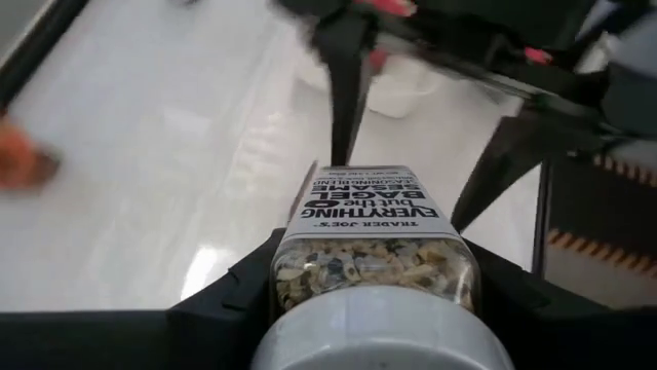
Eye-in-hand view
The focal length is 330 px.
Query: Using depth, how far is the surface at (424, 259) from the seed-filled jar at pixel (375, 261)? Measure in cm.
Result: approx 1.1 cm
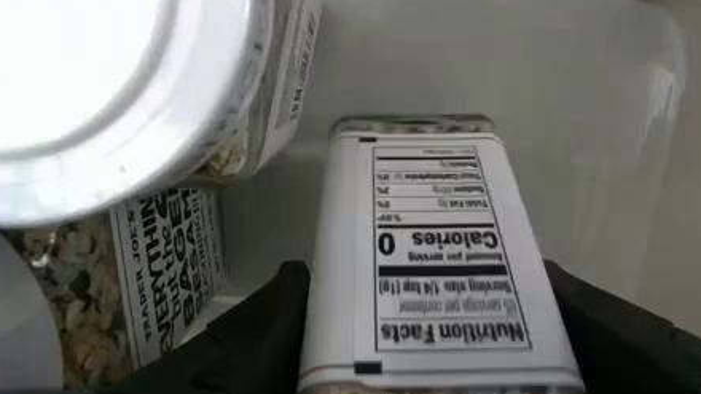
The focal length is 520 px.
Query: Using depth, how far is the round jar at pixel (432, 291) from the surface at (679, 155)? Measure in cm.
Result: approx 10.8 cm
